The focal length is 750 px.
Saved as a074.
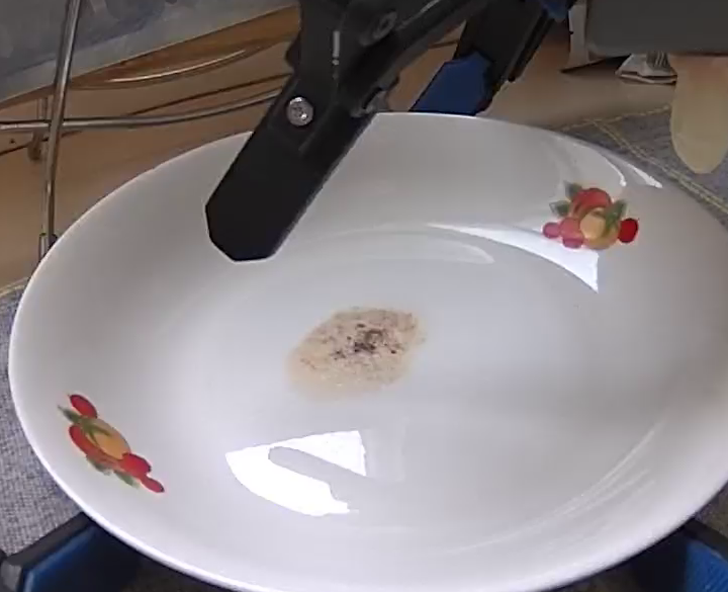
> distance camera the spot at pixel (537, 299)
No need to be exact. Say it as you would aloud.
One hundred ninety-six millimetres.
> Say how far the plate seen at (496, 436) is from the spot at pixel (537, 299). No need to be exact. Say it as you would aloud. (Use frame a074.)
Forty-eight millimetres.
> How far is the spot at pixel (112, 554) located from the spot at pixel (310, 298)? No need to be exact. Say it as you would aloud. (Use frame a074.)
Ninety-eight millimetres.
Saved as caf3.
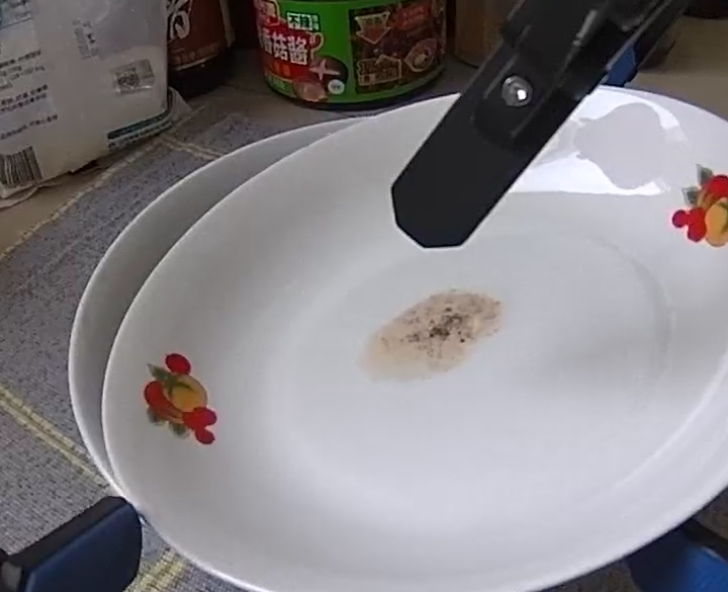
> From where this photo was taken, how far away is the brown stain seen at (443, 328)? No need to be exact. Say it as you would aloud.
One hundred ninety millimetres.
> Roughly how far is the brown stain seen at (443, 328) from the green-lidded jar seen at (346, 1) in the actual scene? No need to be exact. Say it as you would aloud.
One hundred ninety-one millimetres.
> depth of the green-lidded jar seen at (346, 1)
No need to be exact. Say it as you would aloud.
Three hundred eighteen millimetres.
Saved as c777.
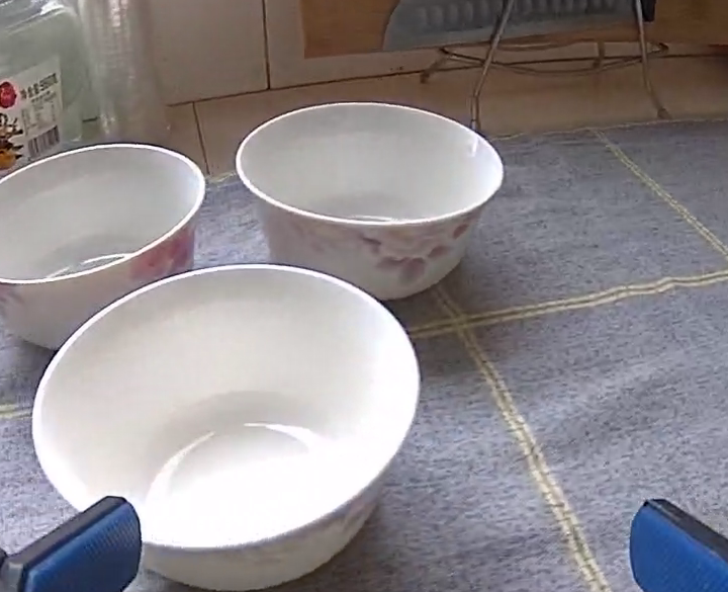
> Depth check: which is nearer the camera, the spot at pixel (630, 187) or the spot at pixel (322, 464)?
The spot at pixel (322, 464).
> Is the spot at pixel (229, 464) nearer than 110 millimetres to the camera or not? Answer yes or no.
No.
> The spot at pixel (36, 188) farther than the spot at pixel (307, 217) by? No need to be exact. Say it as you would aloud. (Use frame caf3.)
One hundred nineteen millimetres.
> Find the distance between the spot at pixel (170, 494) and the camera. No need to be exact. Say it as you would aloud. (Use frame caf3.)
One hundred forty-five millimetres.
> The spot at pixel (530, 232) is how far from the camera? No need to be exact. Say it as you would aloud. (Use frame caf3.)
Two hundred seven millimetres.
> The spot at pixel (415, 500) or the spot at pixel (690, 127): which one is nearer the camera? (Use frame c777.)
The spot at pixel (415, 500).
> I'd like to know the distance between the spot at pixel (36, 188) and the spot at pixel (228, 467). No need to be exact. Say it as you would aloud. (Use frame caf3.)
Two hundred twenty-nine millimetres.
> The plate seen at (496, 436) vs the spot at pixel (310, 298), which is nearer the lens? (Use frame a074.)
The plate seen at (496, 436).
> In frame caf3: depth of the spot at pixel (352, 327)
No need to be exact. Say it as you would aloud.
One hundred ninety-five millimetres.
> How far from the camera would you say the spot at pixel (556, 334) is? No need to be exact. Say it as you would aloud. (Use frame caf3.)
One hundred seventy-nine millimetres.
